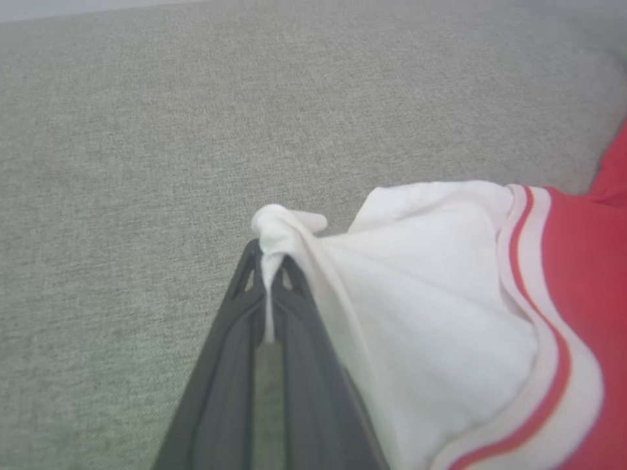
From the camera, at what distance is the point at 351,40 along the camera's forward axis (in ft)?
0.767

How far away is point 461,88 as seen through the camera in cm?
20.9

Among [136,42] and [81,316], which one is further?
[136,42]

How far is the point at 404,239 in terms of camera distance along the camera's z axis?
0.449ft

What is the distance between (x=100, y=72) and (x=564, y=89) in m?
0.313

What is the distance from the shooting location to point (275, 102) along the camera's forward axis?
0.601 feet

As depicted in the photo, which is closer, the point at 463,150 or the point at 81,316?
the point at 81,316

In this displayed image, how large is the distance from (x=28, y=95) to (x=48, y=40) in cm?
8.6

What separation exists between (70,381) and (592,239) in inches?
8.68

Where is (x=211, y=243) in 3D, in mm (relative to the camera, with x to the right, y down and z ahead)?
(-43, 4, 131)

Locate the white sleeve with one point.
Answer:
[285, 225]

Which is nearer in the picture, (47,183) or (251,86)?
(47,183)

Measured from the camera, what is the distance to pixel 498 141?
0.600 ft

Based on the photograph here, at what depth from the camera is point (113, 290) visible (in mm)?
116

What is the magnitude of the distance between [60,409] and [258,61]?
8.41 inches

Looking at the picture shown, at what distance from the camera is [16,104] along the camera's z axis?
0.166 m

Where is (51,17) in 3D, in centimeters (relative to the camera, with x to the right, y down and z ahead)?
(-23.4, -19.5, 24.7)

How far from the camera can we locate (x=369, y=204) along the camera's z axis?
150 millimetres
